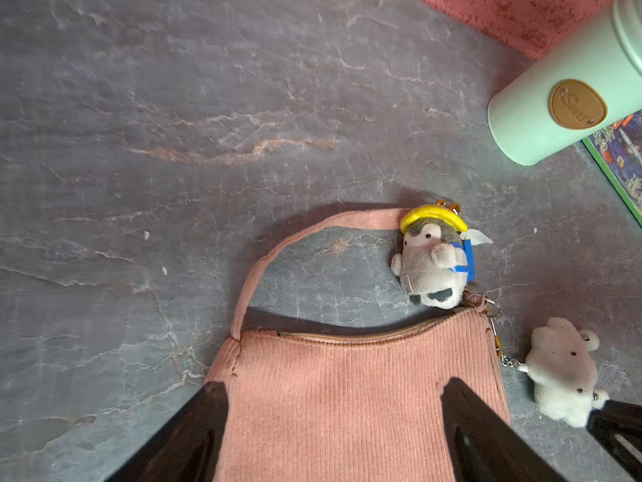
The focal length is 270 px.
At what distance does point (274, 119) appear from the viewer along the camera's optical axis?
26.4 cm

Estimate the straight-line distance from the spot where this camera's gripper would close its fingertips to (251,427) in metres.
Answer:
0.128

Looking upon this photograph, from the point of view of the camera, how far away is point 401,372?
0.757 feet

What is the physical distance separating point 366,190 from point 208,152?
150 millimetres

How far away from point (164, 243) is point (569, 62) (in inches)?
16.30

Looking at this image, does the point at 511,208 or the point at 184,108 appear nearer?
the point at 184,108

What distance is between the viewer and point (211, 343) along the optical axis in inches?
8.28

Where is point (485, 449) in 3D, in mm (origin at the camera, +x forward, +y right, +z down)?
(67, 42, 50)

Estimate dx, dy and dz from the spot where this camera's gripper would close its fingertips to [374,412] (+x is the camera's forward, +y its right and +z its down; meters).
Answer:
(0.121, 0.039, 0.079)

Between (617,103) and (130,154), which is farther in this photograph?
(617,103)

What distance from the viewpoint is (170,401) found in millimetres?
195

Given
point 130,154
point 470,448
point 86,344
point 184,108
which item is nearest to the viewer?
point 470,448

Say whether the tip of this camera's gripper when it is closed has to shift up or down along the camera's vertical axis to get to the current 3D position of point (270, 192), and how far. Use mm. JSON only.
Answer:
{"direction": "up", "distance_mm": 91}

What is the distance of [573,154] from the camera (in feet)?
1.295

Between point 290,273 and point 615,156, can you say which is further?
point 615,156

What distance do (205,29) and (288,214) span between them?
186 mm

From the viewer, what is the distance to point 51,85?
0.216 metres

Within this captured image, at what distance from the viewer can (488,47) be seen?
39.0 cm

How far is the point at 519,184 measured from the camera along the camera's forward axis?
345 mm

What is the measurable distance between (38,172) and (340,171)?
0.232 meters

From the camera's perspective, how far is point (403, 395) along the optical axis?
227 millimetres

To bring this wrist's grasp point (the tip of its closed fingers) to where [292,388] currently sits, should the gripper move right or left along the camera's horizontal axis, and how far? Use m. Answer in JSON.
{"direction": "left", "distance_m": 0.025}

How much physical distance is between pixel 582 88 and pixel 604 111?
34mm

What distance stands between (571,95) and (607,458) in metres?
0.377

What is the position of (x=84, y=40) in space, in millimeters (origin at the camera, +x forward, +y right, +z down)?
(230, -194, -154)

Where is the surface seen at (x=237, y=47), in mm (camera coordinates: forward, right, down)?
(269, -81, -179)

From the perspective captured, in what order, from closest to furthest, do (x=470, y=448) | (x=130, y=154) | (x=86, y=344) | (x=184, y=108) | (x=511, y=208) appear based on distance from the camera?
1. (x=470, y=448)
2. (x=86, y=344)
3. (x=130, y=154)
4. (x=184, y=108)
5. (x=511, y=208)
